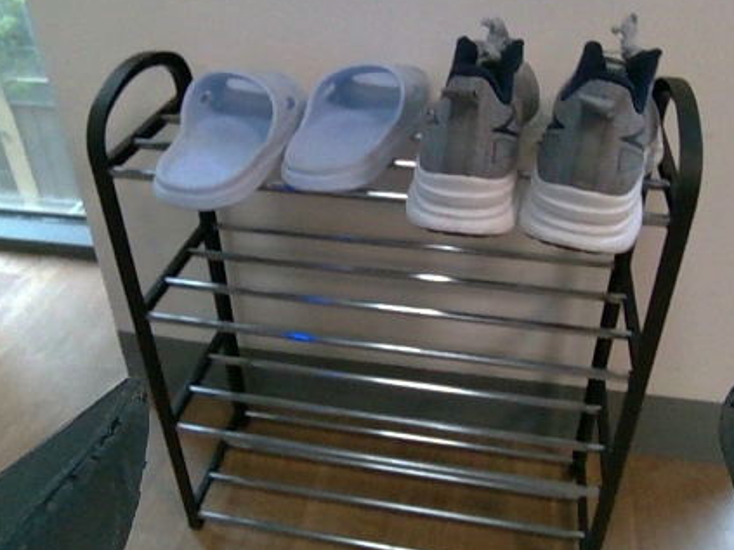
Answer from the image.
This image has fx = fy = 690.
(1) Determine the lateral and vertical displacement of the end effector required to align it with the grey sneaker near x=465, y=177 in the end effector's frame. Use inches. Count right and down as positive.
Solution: +1.9, +4.8
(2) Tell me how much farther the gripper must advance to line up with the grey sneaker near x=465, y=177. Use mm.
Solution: 349
